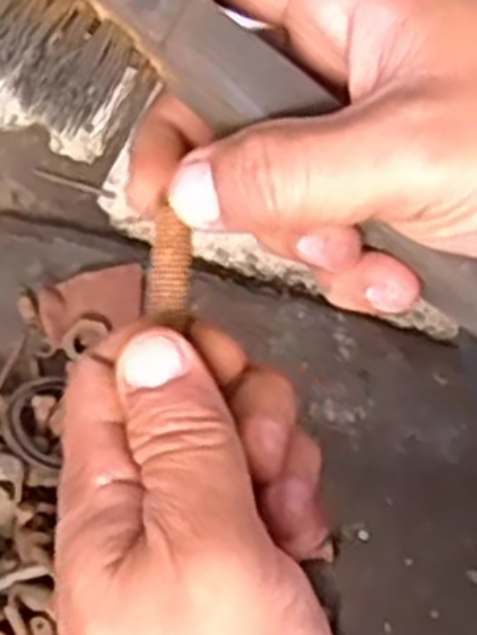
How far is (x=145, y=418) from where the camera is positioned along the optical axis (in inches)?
9.54

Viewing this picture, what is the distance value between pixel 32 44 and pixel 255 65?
0.052 metres

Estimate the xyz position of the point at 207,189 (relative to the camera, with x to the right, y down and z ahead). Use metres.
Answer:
(-0.007, -0.030, 0.248)

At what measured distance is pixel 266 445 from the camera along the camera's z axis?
0.257 metres

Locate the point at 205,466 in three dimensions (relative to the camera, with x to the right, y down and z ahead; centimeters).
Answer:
(-0.7, 3.1, 23.0)

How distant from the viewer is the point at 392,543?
2.362 ft

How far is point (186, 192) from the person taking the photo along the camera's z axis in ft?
0.819

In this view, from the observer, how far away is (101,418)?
251 millimetres

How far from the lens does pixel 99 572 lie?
221mm

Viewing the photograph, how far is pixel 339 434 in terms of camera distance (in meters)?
0.741

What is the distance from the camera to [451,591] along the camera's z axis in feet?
2.317

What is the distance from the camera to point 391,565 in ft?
2.346

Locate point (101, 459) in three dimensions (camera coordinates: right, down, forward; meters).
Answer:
(-0.031, 0.032, 0.243)
